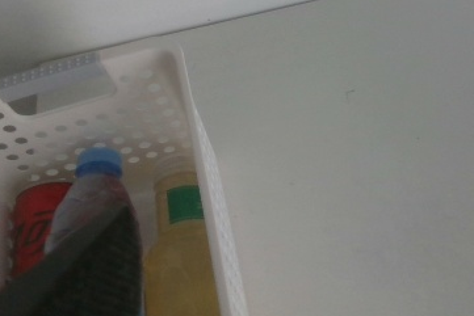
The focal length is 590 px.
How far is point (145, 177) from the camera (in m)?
0.479
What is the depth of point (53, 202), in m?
0.432
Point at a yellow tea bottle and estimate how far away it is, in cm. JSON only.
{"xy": [181, 245], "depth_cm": 40.3}
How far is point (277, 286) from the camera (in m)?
0.428
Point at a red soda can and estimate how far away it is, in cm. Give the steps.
Pixel: (41, 217)
Endpoints: (11, 271), (47, 183)
Size in the image = √((47 - 11)² + (271 - 183)²) = 95 px
True size ≈ 6.5 cm
Distance from the camera = focal length · true size / size in the image = 590 · 6.5 / 95 = 40.4 cm
